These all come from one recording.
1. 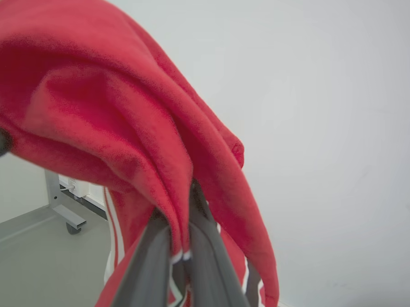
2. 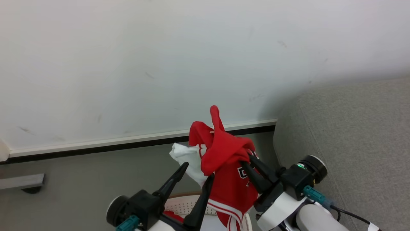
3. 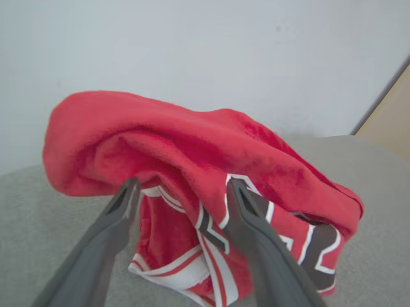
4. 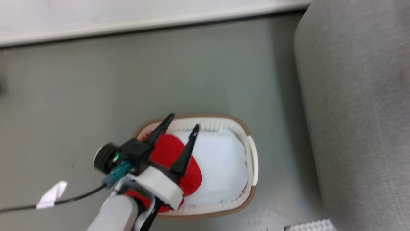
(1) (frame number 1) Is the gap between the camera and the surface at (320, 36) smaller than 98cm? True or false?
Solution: true
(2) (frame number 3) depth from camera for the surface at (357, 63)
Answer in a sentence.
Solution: The surface at (357, 63) has a depth from the camera of 66.5cm.
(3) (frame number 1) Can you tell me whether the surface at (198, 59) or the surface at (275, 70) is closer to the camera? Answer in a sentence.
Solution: Of the surface at (275, 70) and the surface at (198, 59), the one nearer the lens is the surface at (275, 70).
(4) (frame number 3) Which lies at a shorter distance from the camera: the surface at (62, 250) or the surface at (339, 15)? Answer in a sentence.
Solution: The nearer to the camera, of the surface at (62, 250) and the surface at (339, 15), is the surface at (62, 250).
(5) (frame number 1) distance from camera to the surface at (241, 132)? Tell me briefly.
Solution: Measured from the camera, the surface at (241, 132) is 57.7cm away.
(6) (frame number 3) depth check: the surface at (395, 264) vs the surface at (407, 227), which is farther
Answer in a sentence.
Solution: In terms of distance to the camera, between the surface at (395, 264) and the surface at (407, 227) the larger belongs to the surface at (407, 227).
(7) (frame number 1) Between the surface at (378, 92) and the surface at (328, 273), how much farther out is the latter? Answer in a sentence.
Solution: The front-to-back separation from the surface at (378, 92) back to the surface at (328, 273) is 10.8cm.
